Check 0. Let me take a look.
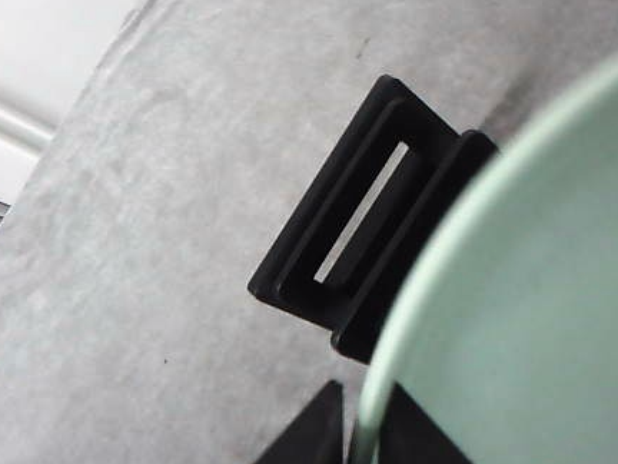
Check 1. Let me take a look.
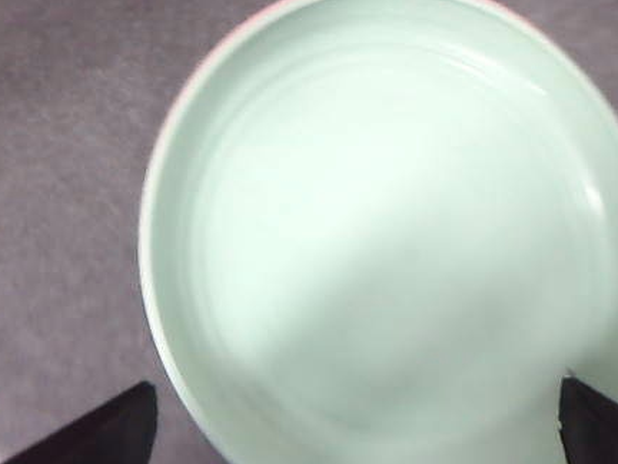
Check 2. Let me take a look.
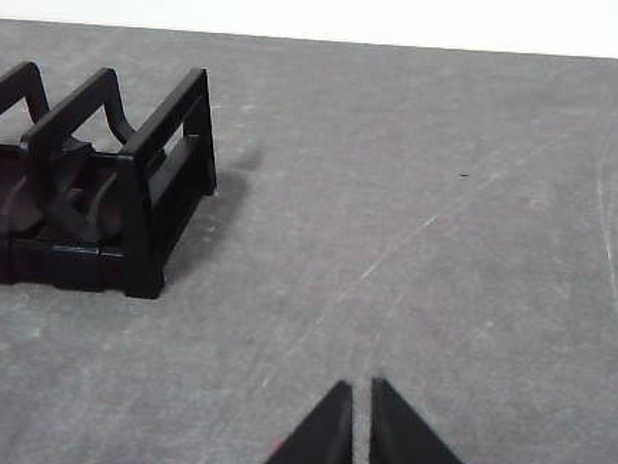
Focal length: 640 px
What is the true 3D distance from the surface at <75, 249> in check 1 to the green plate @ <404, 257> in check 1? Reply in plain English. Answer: The distance separating the surface at <75, 249> in check 1 and the green plate @ <404, 257> in check 1 is roughly 125 mm.
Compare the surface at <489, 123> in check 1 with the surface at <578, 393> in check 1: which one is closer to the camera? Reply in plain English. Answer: Of the surface at <489, 123> in check 1 and the surface at <578, 393> in check 1, the shallower in depth is the surface at <578, 393> in check 1.
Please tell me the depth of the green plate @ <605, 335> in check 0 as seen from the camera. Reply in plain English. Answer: The distance from the camera to the green plate @ <605, 335> in check 0 is 142 mm.
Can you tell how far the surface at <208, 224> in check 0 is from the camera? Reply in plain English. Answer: The surface at <208, 224> in check 0 has a depth from the camera of 471 mm.
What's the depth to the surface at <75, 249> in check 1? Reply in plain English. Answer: The surface at <75, 249> in check 1 lies at roughly 244 mm from the camera.
